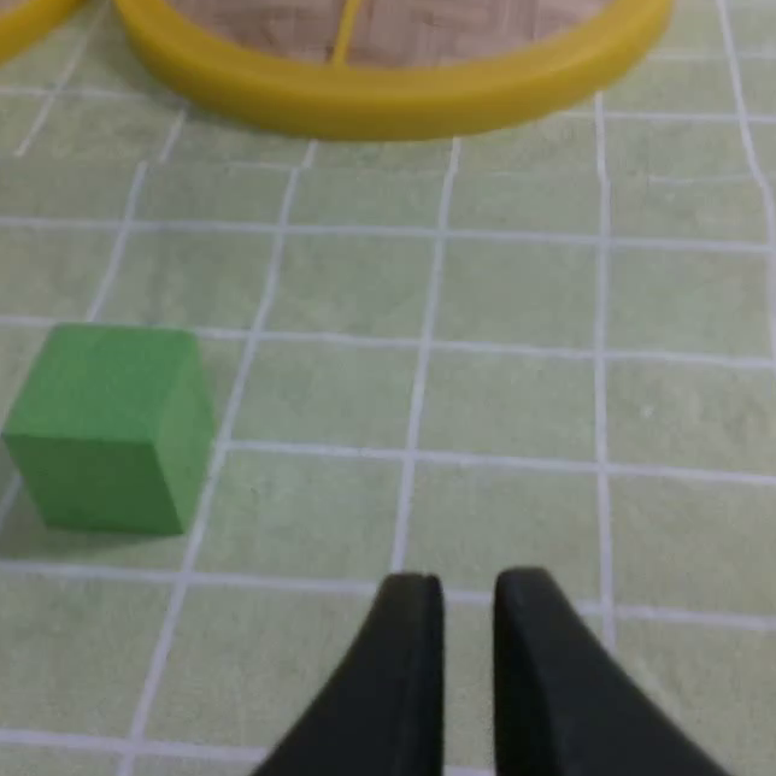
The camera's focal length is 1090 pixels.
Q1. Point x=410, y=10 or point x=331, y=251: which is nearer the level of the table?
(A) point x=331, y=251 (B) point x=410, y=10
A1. (A)

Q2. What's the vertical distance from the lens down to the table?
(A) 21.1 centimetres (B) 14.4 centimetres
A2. (A)

